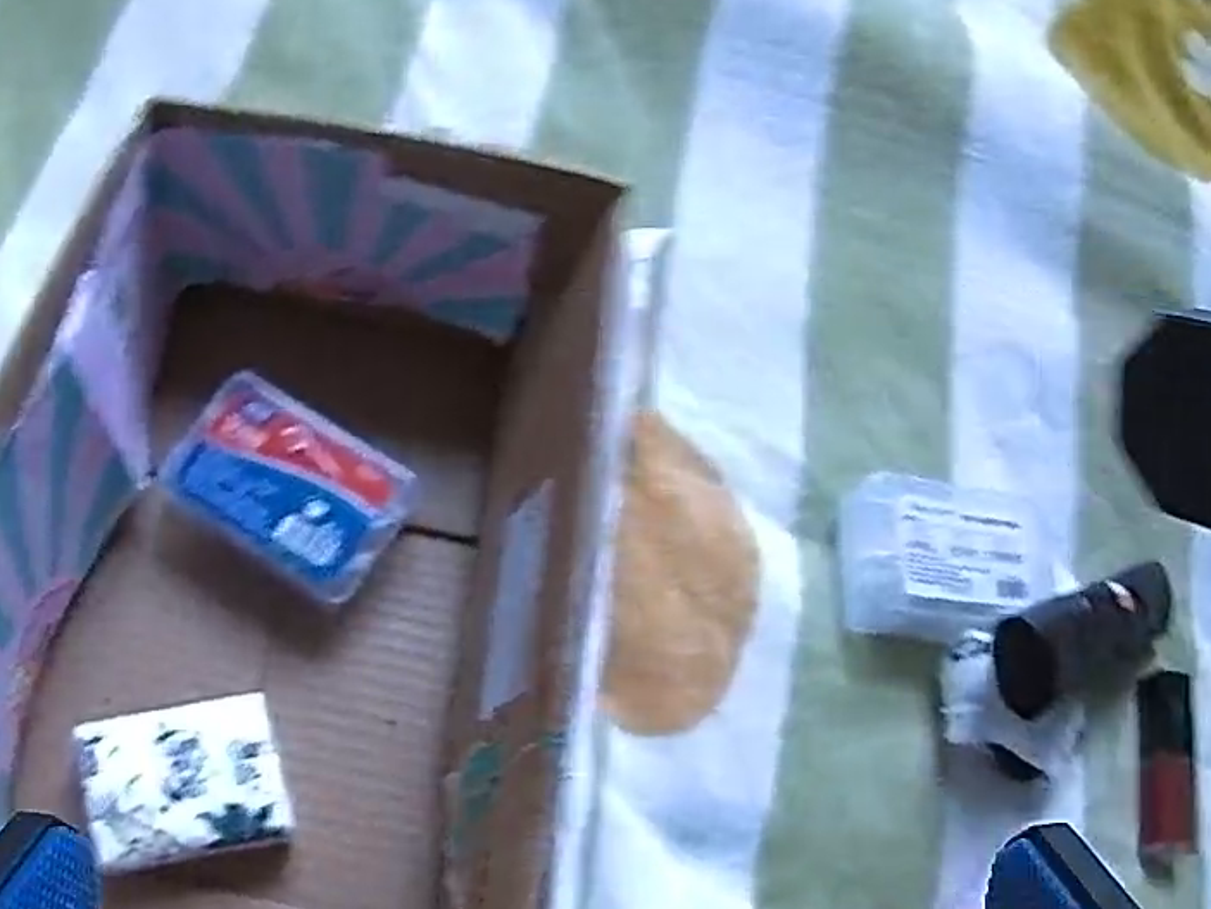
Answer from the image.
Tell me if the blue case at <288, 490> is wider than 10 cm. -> no
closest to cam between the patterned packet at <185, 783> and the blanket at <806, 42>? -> the patterned packet
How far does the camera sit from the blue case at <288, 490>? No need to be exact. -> ~38 cm
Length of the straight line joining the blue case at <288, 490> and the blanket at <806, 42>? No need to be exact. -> ~37 cm
